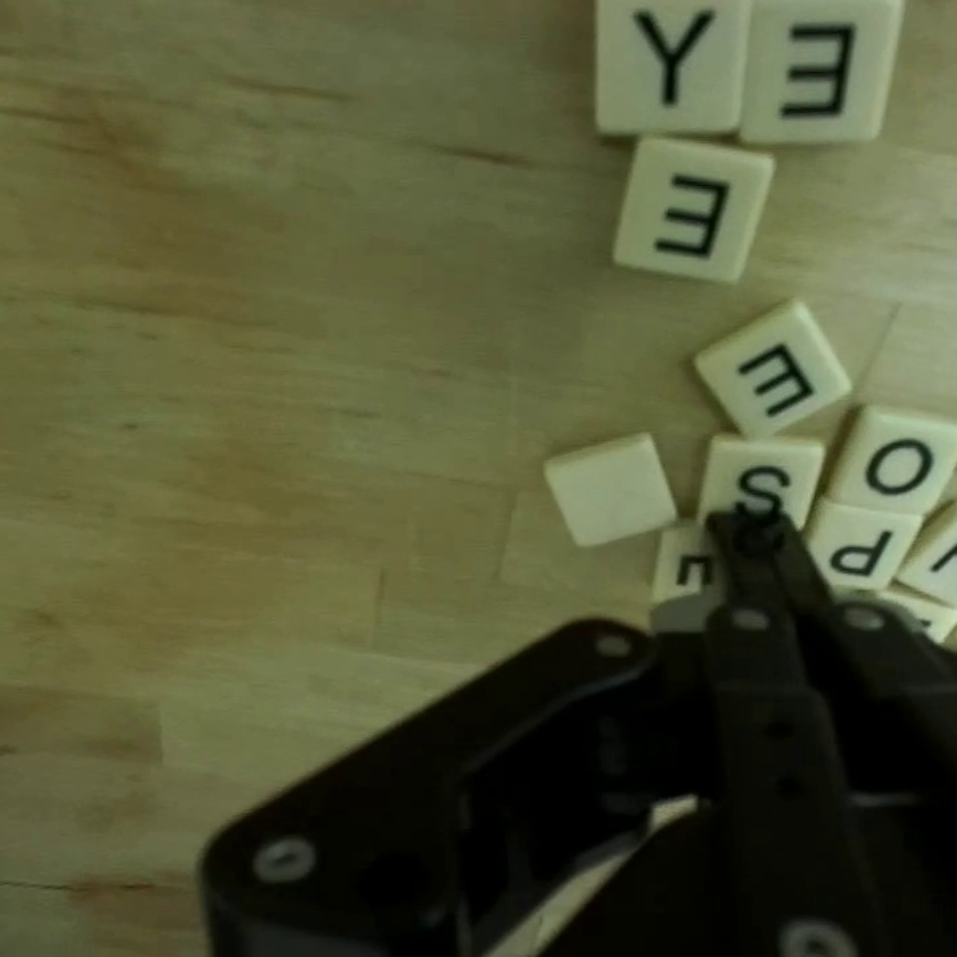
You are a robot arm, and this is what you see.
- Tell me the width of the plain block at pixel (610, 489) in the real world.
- It measures about 0.019 m.
